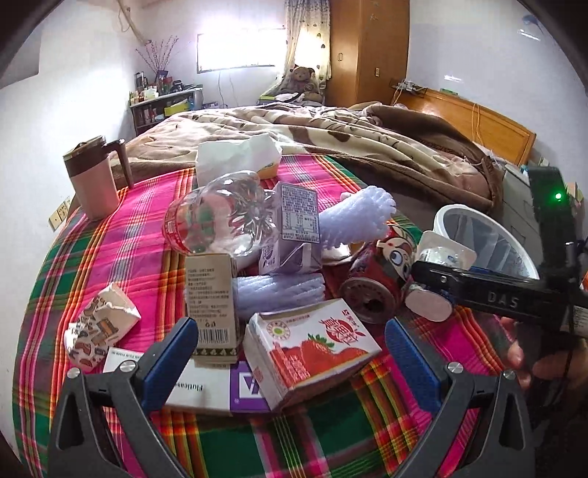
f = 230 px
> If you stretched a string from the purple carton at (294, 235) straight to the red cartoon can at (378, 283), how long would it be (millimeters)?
Estimated: 71 mm.
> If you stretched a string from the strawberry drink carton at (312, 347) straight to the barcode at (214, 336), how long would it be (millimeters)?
Estimated: 61 mm.
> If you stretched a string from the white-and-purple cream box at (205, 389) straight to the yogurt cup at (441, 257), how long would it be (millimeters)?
Estimated: 212 mm.
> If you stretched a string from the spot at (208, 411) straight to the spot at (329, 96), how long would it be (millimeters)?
Estimated: 2815 mm.
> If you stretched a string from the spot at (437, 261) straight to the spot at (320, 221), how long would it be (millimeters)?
Estimated: 111 mm.
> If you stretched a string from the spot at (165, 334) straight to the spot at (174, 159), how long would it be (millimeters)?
Estimated: 567 mm.
